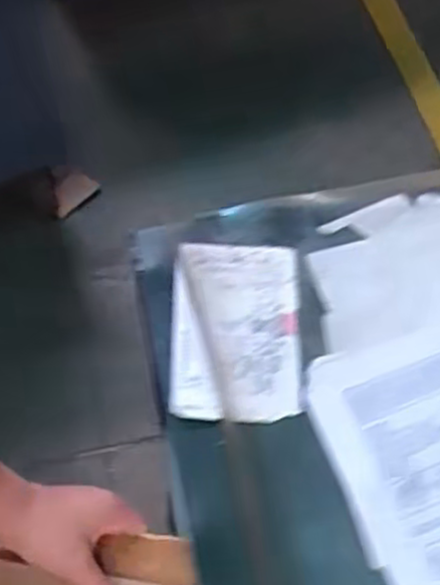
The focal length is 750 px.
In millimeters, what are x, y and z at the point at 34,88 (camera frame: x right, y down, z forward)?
(-334, -367, 1384)

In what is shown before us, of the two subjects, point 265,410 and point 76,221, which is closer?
point 265,410

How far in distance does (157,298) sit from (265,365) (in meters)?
0.110

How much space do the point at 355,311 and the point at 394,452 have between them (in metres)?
0.123

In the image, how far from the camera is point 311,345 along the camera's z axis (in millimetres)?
612

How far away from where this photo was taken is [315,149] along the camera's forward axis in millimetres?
1714

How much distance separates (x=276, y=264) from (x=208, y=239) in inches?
2.47

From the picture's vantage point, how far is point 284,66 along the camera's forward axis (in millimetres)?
1700

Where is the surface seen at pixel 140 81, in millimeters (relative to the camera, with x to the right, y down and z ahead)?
(-157, -415, 1510)

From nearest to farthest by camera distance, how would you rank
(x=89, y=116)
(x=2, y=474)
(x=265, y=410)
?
1. (x=2, y=474)
2. (x=265, y=410)
3. (x=89, y=116)

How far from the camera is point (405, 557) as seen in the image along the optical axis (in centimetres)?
53.1

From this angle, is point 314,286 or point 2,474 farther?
point 314,286

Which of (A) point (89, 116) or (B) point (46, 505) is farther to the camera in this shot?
(A) point (89, 116)

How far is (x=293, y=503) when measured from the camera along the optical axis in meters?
0.548

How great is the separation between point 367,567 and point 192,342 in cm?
21.6

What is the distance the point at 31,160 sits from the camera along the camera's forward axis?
5.046ft

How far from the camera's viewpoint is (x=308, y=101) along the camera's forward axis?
5.631 ft

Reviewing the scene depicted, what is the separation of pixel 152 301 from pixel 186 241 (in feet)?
0.199

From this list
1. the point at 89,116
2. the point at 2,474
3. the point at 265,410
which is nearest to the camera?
the point at 2,474

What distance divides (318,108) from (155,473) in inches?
35.57

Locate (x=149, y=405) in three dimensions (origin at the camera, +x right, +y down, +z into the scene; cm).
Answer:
(-12.8, 20.8, 135.4)

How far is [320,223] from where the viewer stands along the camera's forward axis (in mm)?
662

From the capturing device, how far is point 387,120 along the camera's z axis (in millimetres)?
1701
